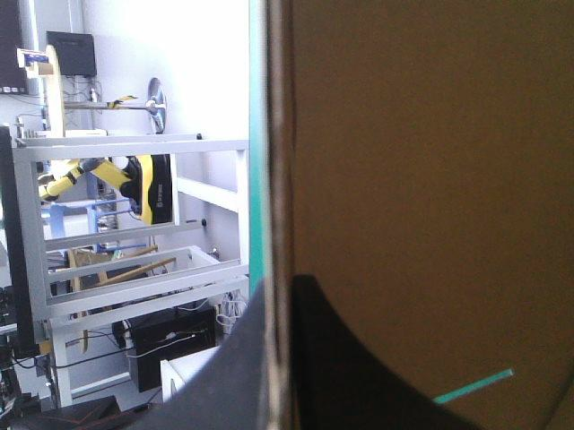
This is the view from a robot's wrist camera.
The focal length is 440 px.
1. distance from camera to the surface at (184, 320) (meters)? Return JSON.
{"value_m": 2.44}
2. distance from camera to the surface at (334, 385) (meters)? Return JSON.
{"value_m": 0.07}
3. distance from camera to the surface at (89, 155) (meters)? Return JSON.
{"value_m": 1.53}
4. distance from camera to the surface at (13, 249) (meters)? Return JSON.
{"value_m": 1.45}
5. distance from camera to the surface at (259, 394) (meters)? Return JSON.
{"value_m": 0.07}
